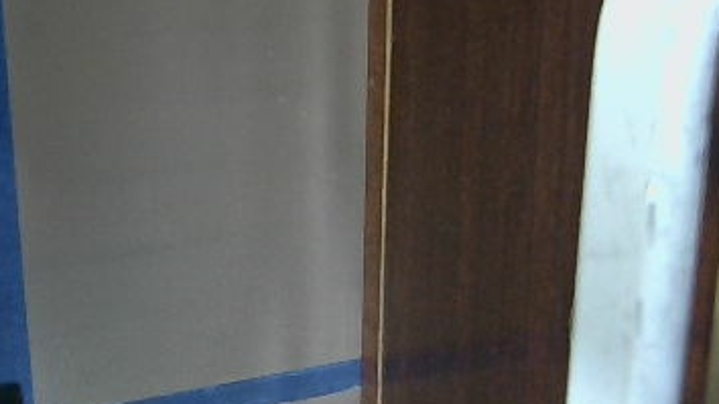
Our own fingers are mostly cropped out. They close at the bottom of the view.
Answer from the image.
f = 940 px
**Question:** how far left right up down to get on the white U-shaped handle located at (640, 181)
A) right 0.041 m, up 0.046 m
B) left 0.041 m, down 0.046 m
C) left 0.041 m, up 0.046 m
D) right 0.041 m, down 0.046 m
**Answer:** A

